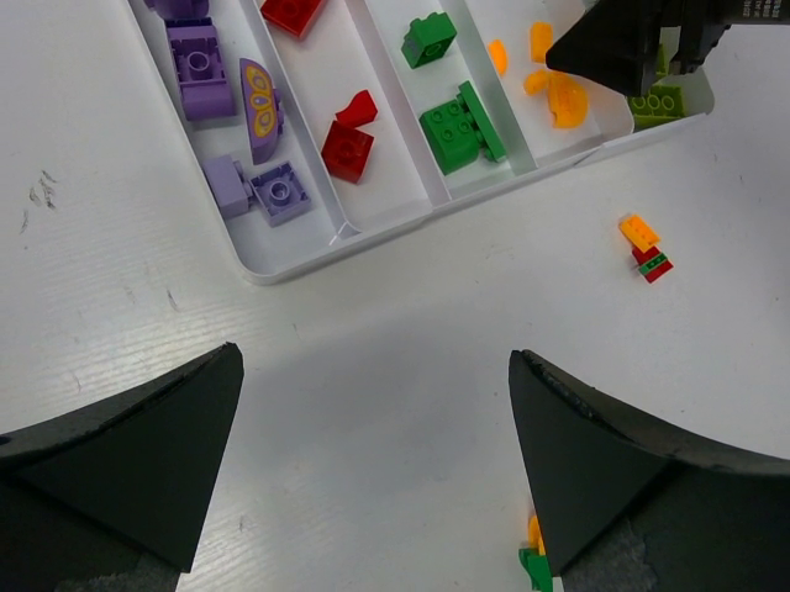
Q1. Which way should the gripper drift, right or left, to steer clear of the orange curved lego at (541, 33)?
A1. left

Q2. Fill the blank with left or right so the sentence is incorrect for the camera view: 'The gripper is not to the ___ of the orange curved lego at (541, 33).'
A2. left

